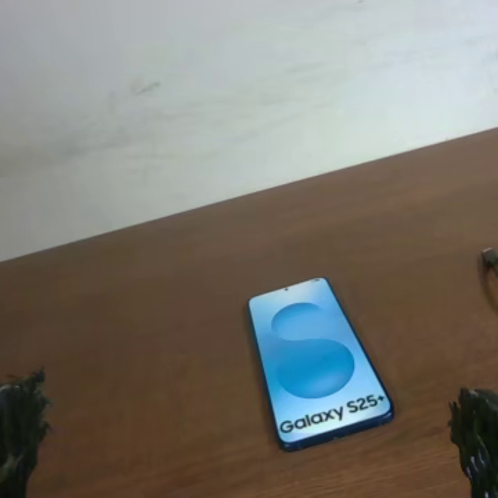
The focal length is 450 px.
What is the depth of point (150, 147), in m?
0.585
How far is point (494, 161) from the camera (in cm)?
54.3
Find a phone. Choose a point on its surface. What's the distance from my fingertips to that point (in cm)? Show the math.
Where the fingertips would meet: pixel (252, 408), depth ≈ 9.5 cm
Phone: pixel (328, 394), depth ≈ 29.7 cm
Forward = object depth - fingertip depth = 29.7 - 9.5 = 20.2 cm
Right of the fingertips ≈ 4.8 cm
Down from the fingertips ≈ 6.2 cm
Distance = sqrt(forward^2 + right^2 + down^2) = sqrt(20.2^2 + 4.8^2 + 6.2^2) = 21.7 cm
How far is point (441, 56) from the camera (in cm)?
57.2
